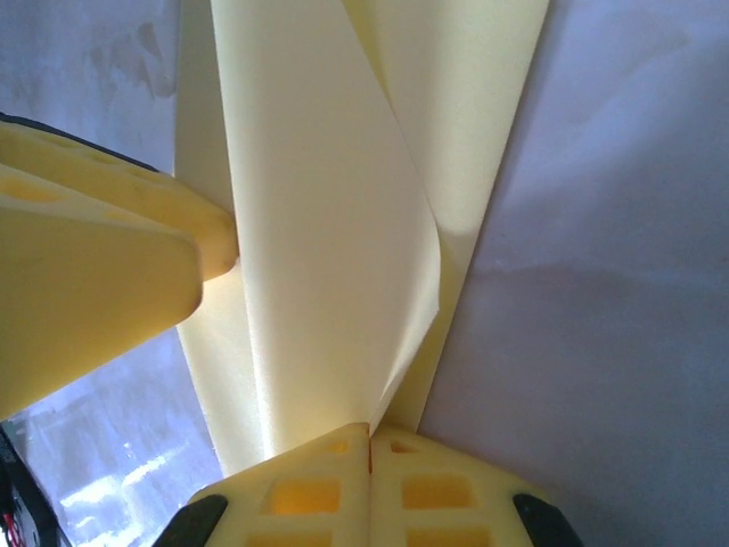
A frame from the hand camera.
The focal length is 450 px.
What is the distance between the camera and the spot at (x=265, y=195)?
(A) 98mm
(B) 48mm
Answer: (A) 98mm
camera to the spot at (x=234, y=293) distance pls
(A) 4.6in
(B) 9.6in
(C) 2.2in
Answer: (A) 4.6in
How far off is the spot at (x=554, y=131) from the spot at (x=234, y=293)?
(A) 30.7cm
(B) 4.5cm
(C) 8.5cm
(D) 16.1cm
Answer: (C) 8.5cm
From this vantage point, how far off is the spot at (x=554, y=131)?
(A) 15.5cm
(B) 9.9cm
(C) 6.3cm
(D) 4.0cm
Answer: (C) 6.3cm
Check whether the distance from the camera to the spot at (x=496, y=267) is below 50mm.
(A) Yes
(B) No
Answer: (B) No
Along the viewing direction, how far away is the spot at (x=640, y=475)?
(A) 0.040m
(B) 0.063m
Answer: (B) 0.063m
